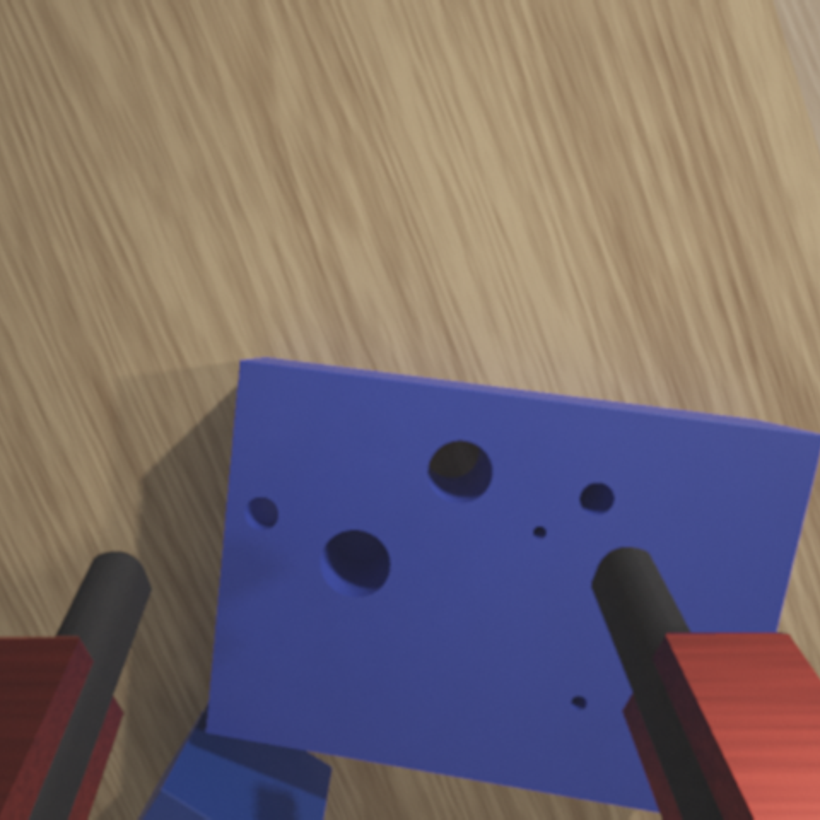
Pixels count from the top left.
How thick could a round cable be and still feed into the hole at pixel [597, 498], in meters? 0.011
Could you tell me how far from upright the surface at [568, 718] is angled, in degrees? 89
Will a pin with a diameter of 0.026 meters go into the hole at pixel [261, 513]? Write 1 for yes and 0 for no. 0
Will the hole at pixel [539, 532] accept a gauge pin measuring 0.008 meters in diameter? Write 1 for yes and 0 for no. 0
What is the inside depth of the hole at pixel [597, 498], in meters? 0.019
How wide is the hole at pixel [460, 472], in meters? 0.022
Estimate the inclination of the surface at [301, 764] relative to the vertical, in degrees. 0
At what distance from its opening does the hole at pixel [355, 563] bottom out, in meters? 0.033
